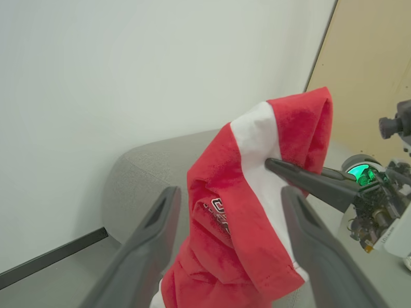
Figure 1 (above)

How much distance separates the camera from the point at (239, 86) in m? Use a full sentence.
From where the picture was taken, the point at (239, 86) is about 1.009 m away.
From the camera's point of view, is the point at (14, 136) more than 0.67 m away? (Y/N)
N
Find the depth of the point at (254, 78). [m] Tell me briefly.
The depth of the point at (254, 78) is 1.075 m.
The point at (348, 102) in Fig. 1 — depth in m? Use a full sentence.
Along the camera's viewing axis, the point at (348, 102) in Fig. 1 is 1.473 m out.
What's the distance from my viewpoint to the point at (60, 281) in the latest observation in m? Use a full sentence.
Measured from the camera, the point at (60, 281) in the latest observation is 0.652 m away.
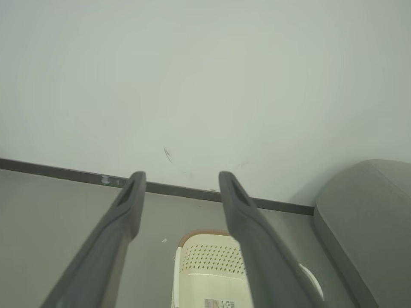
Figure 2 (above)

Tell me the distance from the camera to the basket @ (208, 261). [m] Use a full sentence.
In this image, the depth of the basket @ (208, 261) is roughly 0.517 m.
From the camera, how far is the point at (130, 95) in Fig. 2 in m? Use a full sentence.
The distance from the camera to the point at (130, 95) in Fig. 2 is 0.518 m.
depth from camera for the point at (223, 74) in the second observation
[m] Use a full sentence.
The distance between the camera and the point at (223, 74) in the second observation comes out to 0.508 m.
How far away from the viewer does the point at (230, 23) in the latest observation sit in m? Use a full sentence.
The point at (230, 23) in the latest observation lies at roughly 0.441 m from the camera.
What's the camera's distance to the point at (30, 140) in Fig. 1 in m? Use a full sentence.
Seen from the camera, the point at (30, 140) in Fig. 1 lies at a depth of 0.527 m.
